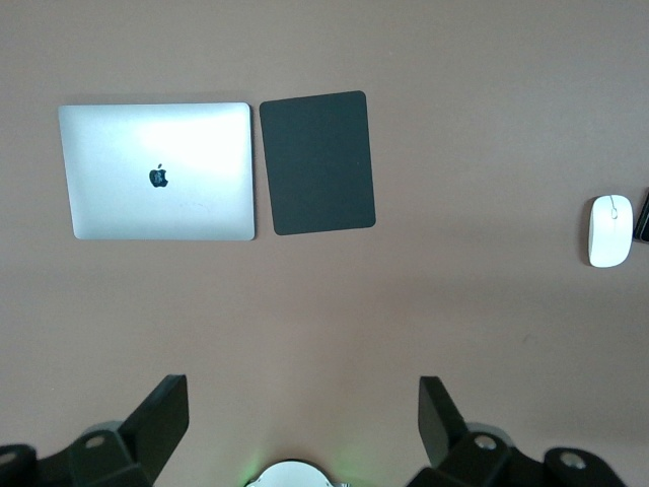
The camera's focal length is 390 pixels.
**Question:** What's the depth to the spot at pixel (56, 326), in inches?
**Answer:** 27.0

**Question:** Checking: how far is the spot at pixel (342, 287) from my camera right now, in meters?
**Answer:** 0.649

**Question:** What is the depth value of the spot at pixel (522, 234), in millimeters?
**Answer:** 620

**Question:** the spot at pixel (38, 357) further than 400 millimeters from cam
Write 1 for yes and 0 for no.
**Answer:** 1

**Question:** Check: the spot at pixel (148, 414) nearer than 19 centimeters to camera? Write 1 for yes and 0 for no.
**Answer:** 1

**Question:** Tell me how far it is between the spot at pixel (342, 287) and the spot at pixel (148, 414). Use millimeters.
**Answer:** 536

